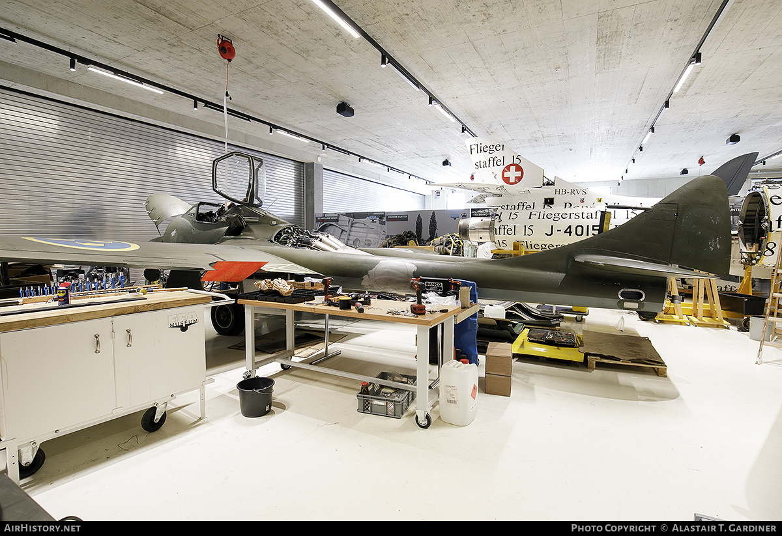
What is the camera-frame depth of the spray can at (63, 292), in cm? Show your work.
Edge pixels: (63, 281), (63, 305)
Actual span across the view ≈ 16.3 cm
Apparent span = 305 - 281 = 24 px
Focal length ≈ 360 px
Distance = focal length * actual span / apparent span = 360 * 16.3 / 24 = 244.5 cm
